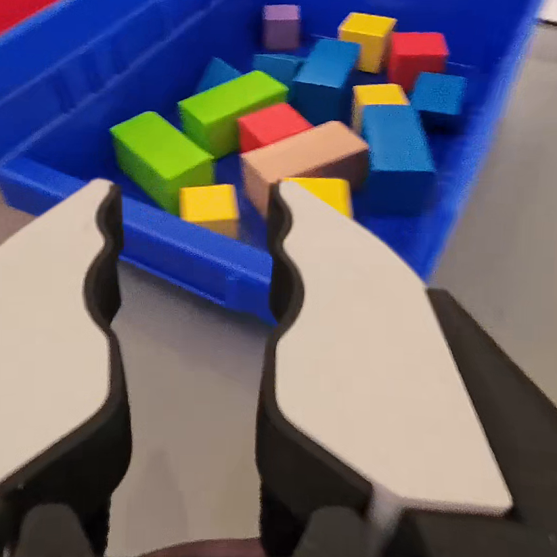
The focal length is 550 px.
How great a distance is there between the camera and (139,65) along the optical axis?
31.1 centimetres

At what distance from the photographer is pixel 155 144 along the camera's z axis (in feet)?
0.957

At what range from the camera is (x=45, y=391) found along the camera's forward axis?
0.071 m

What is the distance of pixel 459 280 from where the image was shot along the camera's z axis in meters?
0.279

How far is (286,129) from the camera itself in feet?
0.991

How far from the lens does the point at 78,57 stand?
0.879 ft

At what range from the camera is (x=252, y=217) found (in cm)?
30.1
